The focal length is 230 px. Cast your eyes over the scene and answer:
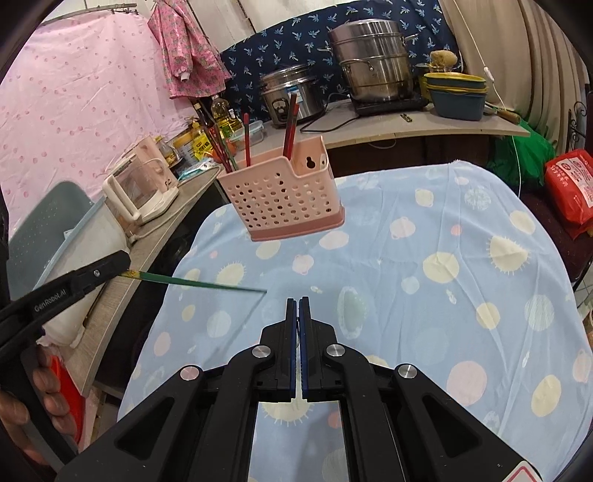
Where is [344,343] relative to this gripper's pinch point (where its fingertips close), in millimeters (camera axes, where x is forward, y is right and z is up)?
(114, 51, -71)

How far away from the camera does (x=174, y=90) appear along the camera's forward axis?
0.794m

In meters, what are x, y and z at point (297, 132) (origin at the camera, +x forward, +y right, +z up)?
(0.793, -0.003, 0.444)

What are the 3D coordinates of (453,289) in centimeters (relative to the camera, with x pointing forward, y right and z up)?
(22.7, 18.7, -4.8)

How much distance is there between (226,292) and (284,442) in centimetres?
25.5

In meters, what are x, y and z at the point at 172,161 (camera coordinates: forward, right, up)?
(0.900, -0.583, 0.411)

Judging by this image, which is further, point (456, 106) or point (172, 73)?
point (172, 73)

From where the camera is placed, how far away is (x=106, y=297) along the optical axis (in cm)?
41.1

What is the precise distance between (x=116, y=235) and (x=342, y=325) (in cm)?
58.3

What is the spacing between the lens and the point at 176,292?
421mm

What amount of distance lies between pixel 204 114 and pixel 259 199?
94.0cm

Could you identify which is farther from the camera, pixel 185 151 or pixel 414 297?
pixel 185 151

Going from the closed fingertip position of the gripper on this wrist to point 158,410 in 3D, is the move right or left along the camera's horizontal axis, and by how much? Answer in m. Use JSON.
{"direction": "left", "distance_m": 0.043}

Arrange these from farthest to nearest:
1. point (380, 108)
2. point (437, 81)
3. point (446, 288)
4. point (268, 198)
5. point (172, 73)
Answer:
point (172, 73) > point (380, 108) > point (437, 81) > point (268, 198) > point (446, 288)

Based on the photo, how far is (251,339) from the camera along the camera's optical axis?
0.291 m

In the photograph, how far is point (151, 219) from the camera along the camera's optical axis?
0.620 m

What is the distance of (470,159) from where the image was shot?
0.610 metres

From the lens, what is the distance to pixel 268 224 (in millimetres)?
414

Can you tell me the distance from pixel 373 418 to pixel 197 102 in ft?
4.626

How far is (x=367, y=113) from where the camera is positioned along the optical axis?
0.685 metres

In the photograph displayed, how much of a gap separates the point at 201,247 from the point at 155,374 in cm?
29.4

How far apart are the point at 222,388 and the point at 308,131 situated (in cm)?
81.9

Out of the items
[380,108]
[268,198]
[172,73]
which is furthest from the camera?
[172,73]

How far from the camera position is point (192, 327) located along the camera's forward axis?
33.9cm

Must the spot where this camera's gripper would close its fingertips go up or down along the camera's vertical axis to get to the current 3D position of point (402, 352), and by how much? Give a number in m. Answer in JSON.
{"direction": "down", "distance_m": 0.073}

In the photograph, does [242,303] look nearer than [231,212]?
Yes

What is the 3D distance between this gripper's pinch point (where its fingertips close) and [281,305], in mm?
190
